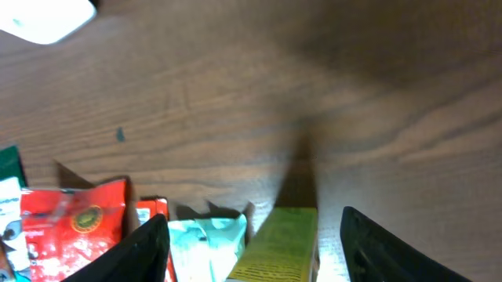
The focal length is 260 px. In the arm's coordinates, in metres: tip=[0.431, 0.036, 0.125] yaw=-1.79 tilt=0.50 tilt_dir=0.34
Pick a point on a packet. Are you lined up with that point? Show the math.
Packet: pixel (72, 218)
Going straight down, the gripper lands at: (291, 179)
Gap right in the image ≈ -0.211 m
Gap up in the image ≈ -0.044 m
Image right, in the arm's axes = (cos(yaw), sin(yaw)) = (cos(-1.79), sin(-1.79)) = (-0.217, -0.976)
Image up, in the arm's axes = (-sin(yaw), cos(yaw)) = (0.976, -0.217)
Move = gap right * image right + gap up * image up = -0.211 * (-0.217, -0.976) + (-0.044) * (0.976, -0.217) = (0.003, 0.215) m
Goal = tip + move = (0.431, 0.036) + (0.003, 0.215) = (0.434, 0.251) m
Length of the move = sqrt(0.003^2 + 0.215^2) = 0.215 m
Lined up (within 0.02 m)? 0.215 >= 0.02, so no
